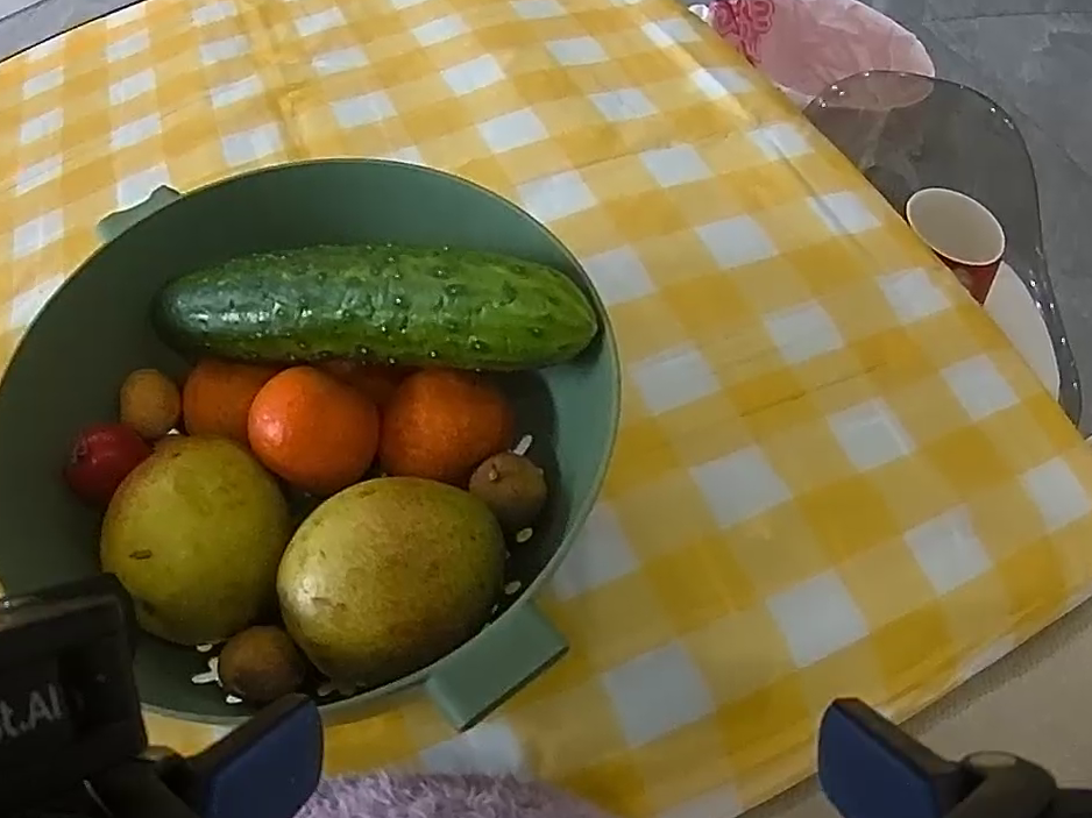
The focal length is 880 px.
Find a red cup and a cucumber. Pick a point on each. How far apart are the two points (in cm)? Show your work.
Red cup: at (964, 234), depth ≈ 57.4 cm
Cucumber: at (388, 303), depth ≈ 24.4 cm
Offset across the image ≈ 36.6 cm
Depth offset = 57.4 − 24.4 = 33.0 cm
Distance = √(offset across the image² + depth offset²) = √(36.6² + 33.0²) = 49.3 cm
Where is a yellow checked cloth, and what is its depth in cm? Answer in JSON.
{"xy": [848, 497], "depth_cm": 30.9}
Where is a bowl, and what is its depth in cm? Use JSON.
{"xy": [91, 334], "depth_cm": 26.3}
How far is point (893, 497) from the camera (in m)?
0.310
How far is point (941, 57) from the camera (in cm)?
118.3
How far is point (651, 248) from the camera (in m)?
0.363
